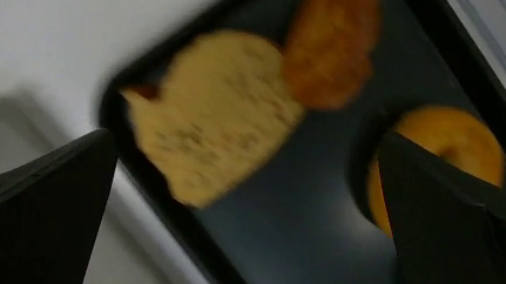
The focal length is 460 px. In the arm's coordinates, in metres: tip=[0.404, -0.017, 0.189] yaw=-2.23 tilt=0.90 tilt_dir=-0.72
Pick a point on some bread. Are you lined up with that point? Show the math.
Bread: at (224, 112)
Going straight down, the gripper lands at: (236, 120)
Offset right in the picture ≈ -0.008 m
Offset up in the picture ≈ 0.005 m
Picture right, in the arm's axes = (cos(yaw), sin(yaw)) = (cos(-2.23), sin(-2.23)) = (-0.612, -0.790)
Picture up, in the arm's axes = (-sin(yaw), cos(yaw)) = (0.790, -0.612)
Move = offset right × picture right + offset up × picture up = -0.008 × (-0.612, -0.790) + 0.005 × (0.790, -0.612) = (0.009, 0.003) m
Goal = tip + move = (0.404, -0.017) + (0.009, 0.003) = (0.413, -0.014) m
Distance to move = √(0.009² + 0.003²) = 0.009 m
Lined up (within 0.02 m)? 0.009 < 0.02, so yes
